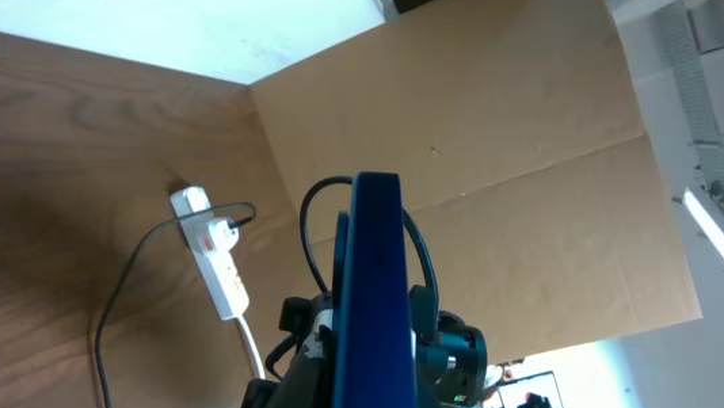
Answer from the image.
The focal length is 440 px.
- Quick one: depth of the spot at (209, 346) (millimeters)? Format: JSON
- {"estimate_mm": 615}
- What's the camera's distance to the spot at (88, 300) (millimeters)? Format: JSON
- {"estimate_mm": 460}
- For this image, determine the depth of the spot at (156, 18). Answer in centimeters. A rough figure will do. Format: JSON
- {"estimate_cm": 56}
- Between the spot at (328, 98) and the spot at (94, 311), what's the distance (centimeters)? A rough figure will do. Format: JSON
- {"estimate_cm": 68}
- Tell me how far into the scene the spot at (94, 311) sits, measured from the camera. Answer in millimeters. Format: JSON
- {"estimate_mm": 461}
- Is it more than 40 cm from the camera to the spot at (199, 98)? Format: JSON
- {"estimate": true}
